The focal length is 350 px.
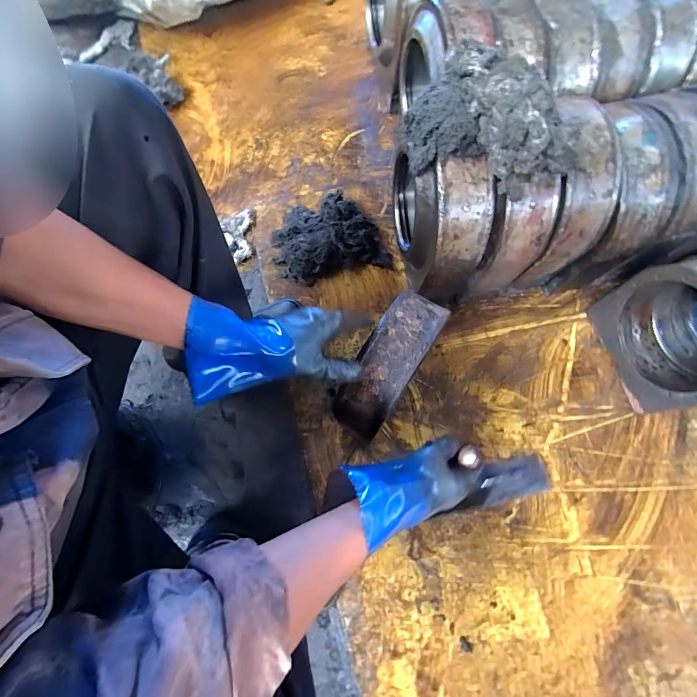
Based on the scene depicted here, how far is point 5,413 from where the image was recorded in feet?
0.63

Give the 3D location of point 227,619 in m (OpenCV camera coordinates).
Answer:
(-0.085, 0.189, 0.240)

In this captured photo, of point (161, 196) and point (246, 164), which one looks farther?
point (246, 164)

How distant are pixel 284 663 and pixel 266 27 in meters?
1.48

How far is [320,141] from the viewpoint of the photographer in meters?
0.92

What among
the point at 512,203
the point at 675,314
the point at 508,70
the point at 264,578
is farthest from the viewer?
the point at 675,314

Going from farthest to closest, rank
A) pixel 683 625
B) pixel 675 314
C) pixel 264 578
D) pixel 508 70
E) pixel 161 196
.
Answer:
1. pixel 675 314
2. pixel 683 625
3. pixel 508 70
4. pixel 161 196
5. pixel 264 578

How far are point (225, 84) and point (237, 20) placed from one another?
0.983ft

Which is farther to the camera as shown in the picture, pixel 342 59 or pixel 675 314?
pixel 342 59

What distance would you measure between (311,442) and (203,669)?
1.560ft

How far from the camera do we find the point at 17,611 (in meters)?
0.16

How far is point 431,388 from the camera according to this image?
28.64 inches

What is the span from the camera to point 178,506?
660 millimetres

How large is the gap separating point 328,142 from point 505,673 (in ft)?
3.90

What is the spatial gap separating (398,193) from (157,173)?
1.488 ft

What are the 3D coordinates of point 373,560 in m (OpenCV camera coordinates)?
(0.047, 0.392, 0.637)

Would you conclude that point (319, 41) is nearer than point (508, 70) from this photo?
No

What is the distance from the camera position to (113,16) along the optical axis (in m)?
1.01

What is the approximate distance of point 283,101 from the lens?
0.95m

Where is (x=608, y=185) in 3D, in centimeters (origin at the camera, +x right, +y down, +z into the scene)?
(40.4, -25.3, 53.7)

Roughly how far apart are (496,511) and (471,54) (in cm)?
73.0

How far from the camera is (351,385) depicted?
49.6 cm

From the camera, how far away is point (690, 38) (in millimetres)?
636
